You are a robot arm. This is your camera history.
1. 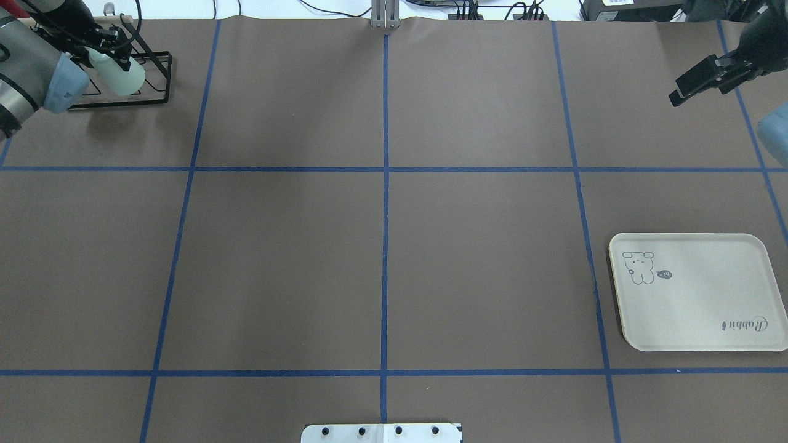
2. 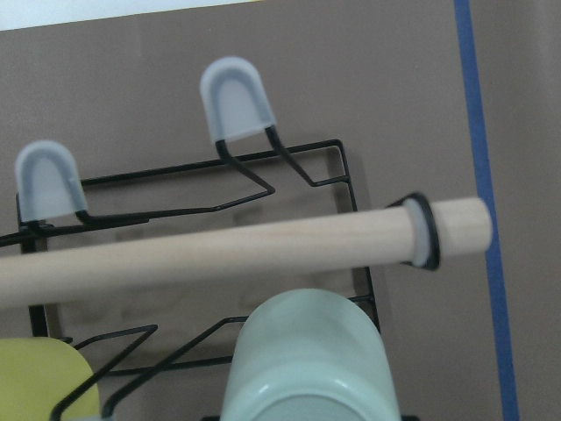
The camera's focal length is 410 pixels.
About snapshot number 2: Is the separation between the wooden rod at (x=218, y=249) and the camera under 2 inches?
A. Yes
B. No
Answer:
B
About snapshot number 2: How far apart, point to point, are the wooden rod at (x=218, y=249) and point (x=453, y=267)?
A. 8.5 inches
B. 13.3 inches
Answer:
A
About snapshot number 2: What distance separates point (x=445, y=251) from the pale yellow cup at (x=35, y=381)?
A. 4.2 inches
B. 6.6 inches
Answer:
B
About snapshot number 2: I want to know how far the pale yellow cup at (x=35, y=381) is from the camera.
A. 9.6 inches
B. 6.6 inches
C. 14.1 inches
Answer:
B
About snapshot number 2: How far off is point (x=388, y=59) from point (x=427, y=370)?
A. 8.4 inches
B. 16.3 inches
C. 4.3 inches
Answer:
A
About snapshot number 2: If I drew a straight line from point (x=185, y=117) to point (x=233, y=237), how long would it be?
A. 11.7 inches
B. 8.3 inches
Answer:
B
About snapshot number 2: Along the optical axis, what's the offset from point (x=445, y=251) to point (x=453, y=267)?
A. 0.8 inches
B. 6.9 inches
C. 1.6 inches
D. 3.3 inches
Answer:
B
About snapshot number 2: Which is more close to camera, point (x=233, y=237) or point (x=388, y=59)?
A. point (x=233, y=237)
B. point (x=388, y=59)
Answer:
A
